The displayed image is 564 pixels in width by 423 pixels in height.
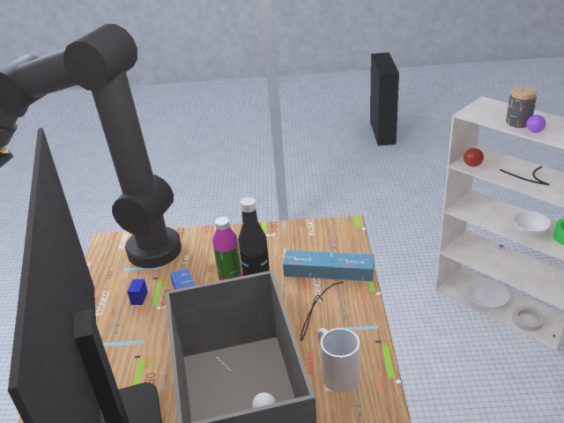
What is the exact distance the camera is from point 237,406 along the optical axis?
41.93 inches

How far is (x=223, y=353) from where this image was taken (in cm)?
117.1

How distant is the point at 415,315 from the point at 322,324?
4.081 ft

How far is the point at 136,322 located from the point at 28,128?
3277 mm

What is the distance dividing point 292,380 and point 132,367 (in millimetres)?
324

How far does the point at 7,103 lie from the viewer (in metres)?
1.34

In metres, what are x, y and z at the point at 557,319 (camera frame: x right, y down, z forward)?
(1.058, 0.415, 2.294)

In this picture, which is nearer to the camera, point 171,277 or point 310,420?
point 310,420

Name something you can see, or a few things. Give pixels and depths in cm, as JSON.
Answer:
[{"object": "bottle", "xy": [226, 250], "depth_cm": 129.4}, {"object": "mug", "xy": [339, 367], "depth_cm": 104.2}]

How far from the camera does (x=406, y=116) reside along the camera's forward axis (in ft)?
12.61

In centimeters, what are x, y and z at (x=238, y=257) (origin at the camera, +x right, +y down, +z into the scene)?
(-9.7, 10.3, 132.7)

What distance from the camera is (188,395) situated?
42.80 inches

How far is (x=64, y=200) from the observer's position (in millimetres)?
1050

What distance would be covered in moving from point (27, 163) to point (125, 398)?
9.680 feet

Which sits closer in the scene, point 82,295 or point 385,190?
point 82,295

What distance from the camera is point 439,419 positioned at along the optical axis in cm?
197.1

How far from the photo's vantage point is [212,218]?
119.59 inches

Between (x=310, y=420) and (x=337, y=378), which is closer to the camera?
(x=310, y=420)
